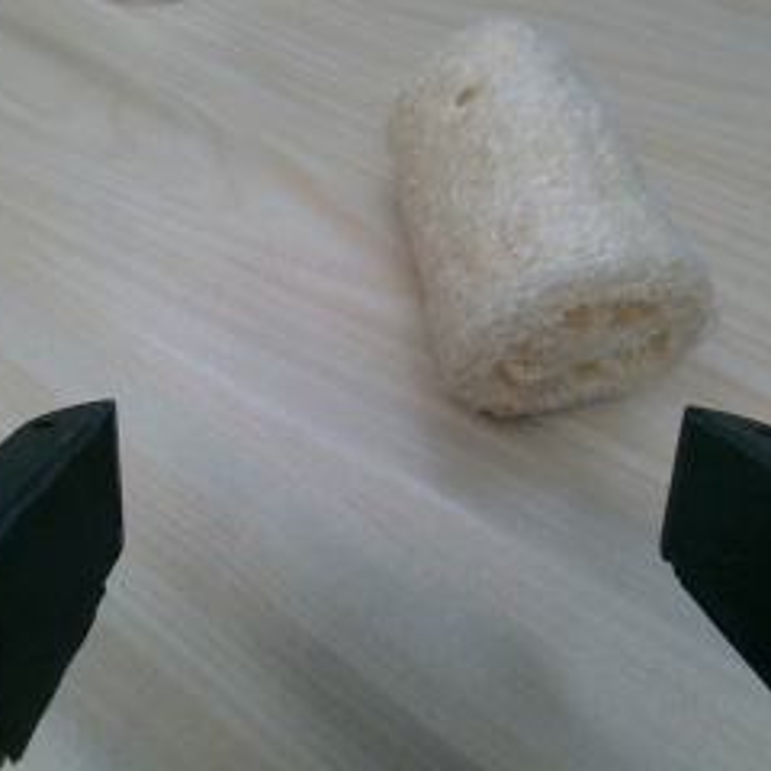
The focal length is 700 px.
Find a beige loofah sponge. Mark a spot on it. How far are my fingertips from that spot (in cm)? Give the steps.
Where the fingertips would meet: pixel (378, 438), depth ≈ 11.2 cm
Beige loofah sponge: pixel (563, 277), depth ≈ 11.4 cm
Ahead = object depth - fingertip depth = 11.4 - 11.2 = 0.2 cm
Right of the fingertips ≈ 3.0 cm
Down from the fingertips ≈ -2.6 cm
Distance = √(ahead² + right² + down²) = √(0.2² + 3.0² + (-2.6)²) = 4.0 cm
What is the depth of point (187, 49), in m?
0.23
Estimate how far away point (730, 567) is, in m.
0.08
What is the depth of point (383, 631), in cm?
13.0
